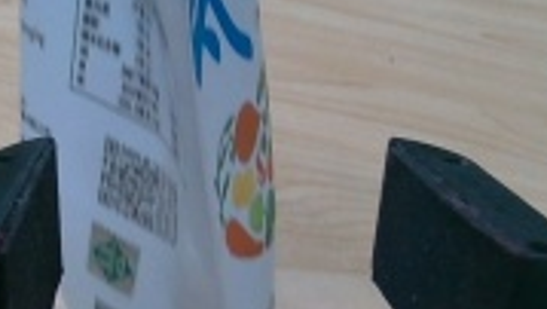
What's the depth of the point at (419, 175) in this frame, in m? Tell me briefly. Its depth is about 0.096 m.
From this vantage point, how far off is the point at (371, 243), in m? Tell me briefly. It's about 0.220 m away.
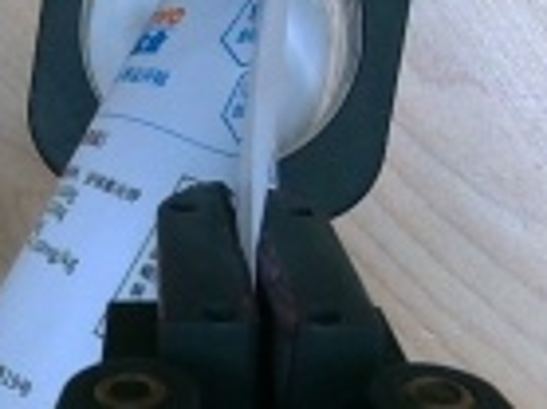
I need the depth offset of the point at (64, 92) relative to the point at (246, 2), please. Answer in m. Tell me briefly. By about 0.044 m.
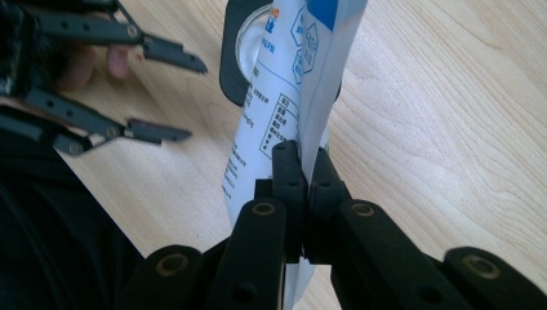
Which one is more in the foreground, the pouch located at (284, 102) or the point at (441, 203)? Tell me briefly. The pouch located at (284, 102) is closest.
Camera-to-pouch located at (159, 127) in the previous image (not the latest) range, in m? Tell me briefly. 0.124 m or so.
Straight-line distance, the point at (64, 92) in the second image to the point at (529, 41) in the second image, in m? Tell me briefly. ~0.153 m
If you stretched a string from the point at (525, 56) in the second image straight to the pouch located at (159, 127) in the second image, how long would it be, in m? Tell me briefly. My estimate is 0.171 m.
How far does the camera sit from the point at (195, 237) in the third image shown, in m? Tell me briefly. 0.255 m from the camera.
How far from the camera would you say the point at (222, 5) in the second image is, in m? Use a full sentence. The point at (222, 5) in the second image sits about 0.126 m away.
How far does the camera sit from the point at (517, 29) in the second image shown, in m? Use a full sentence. The camera is 0.264 m from the point at (517, 29) in the second image shown.
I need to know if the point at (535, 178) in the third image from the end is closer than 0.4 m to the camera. yep
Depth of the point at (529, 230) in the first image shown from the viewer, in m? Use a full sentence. The camera is 0.082 m from the point at (529, 230) in the first image shown.
